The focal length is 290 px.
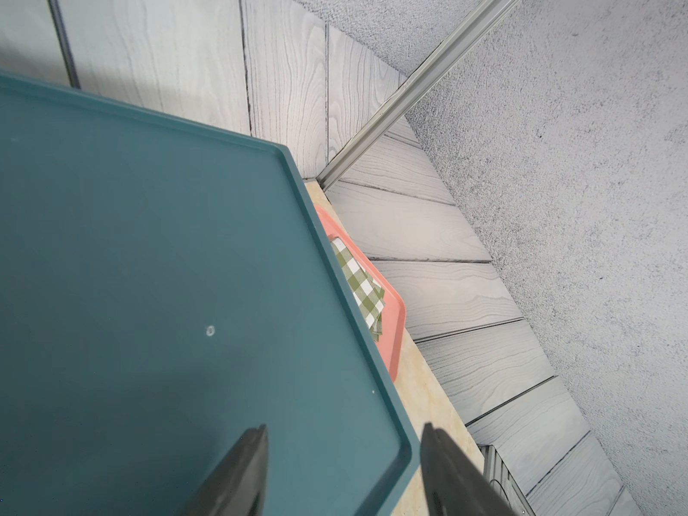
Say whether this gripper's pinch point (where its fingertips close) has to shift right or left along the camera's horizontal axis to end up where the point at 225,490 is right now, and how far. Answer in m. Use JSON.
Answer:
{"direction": "left", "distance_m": 0.024}

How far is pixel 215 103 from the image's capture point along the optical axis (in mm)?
310

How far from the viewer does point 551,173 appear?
0.494 meters

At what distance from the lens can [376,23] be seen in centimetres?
36.8

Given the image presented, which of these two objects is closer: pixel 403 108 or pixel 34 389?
pixel 34 389

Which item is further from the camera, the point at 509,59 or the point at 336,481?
the point at 509,59

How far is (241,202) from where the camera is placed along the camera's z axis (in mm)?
156

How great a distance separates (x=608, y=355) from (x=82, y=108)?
29.30 inches

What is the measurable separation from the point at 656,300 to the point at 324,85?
0.601 meters

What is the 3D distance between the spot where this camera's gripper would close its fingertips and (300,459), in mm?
33

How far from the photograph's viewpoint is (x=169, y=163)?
5.37 inches

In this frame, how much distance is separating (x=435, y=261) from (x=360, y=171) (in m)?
0.240

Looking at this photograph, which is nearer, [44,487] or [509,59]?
[44,487]

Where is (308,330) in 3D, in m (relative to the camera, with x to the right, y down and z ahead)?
(-0.019, 0.035, 0.147)

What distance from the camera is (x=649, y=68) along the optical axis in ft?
1.369

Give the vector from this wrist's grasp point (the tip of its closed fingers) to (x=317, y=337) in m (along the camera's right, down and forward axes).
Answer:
(-0.011, -0.015, 0.056)

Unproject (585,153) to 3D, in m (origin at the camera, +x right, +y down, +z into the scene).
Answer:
(0.375, -0.151, 0.468)

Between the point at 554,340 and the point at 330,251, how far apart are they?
576 mm

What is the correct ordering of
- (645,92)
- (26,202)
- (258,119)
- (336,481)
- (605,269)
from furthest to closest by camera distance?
1. (605,269)
2. (645,92)
3. (258,119)
4. (336,481)
5. (26,202)

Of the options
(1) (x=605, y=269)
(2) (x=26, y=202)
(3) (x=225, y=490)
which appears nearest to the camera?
(3) (x=225, y=490)

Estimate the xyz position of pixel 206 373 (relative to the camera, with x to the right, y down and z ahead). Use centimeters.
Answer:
(-5.1, 4.0, 10.4)

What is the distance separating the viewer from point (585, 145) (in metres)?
0.466

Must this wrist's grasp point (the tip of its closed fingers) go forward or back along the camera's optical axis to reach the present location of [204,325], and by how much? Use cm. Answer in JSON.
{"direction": "forward", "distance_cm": 2.0}

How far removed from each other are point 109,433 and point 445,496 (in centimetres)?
9.4

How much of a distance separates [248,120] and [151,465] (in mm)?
361

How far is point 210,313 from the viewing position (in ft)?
0.382

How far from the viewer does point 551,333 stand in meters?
0.559
